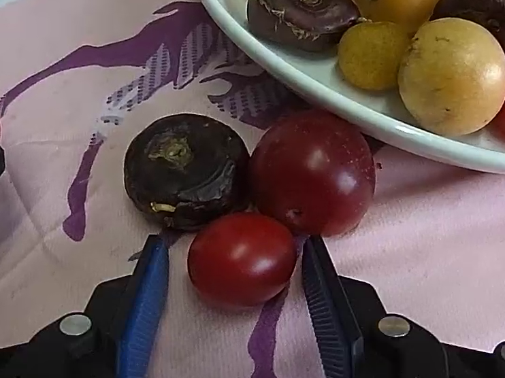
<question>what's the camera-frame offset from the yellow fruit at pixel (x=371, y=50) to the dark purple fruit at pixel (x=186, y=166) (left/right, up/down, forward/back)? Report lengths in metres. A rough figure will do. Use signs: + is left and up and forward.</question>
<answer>[0.06, -0.04, -0.02]</answer>
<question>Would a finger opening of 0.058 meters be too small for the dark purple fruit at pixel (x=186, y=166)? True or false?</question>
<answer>False.</answer>
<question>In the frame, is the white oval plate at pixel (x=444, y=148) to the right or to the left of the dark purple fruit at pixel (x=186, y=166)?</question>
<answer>right</answer>
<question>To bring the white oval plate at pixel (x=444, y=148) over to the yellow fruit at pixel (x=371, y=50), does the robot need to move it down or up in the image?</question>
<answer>up</answer>
